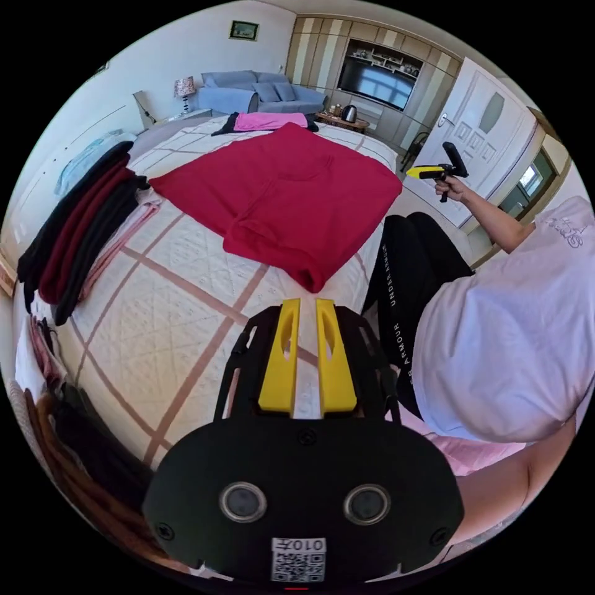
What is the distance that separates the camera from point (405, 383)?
29.8cm

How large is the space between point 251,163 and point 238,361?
0.469 m

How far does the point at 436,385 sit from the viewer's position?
216 millimetres

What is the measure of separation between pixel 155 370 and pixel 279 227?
0.891 ft

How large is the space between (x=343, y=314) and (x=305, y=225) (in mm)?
217

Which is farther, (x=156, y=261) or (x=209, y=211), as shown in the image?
(x=209, y=211)

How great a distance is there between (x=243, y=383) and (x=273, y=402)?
0.016 metres

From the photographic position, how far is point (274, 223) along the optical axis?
26.3 centimetres

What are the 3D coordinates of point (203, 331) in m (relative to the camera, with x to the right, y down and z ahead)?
(-0.116, 0.034, 0.189)

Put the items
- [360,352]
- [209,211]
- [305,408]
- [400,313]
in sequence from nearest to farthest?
1. [360,352]
2. [305,408]
3. [209,211]
4. [400,313]

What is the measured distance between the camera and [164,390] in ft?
0.509

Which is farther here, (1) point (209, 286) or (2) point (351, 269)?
(2) point (351, 269)

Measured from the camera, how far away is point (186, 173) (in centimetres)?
30.5

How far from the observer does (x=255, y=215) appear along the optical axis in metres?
0.261

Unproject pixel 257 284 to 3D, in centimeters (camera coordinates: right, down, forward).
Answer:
(-5.6, -2.6, 22.6)

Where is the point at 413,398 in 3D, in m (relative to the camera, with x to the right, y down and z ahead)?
(0.231, 0.192, 0.279)

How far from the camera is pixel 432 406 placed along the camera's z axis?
0.213 m

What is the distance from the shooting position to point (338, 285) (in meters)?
0.263

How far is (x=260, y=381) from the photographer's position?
0.231ft

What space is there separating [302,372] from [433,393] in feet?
0.771

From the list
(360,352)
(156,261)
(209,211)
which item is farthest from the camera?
(209,211)

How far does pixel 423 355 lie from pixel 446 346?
0.052 meters

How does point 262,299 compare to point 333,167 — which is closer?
point 262,299
